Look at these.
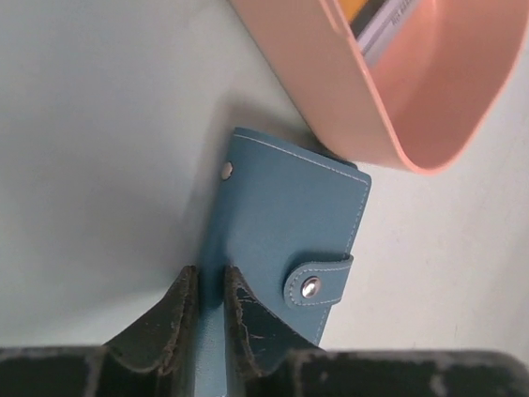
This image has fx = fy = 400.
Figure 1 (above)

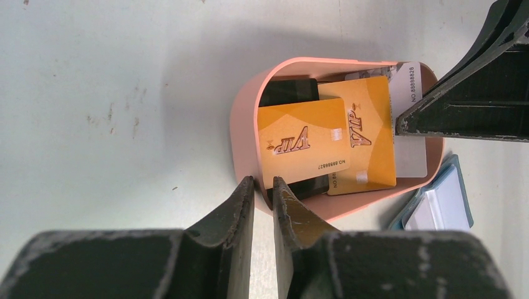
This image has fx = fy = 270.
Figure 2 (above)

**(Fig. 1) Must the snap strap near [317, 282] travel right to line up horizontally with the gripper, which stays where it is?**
no

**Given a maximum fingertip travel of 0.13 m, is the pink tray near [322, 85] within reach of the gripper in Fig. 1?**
yes

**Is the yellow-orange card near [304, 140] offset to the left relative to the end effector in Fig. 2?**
no

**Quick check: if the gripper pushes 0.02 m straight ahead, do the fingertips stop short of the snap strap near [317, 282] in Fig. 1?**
no

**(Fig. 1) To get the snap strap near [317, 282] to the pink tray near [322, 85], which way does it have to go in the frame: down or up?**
up

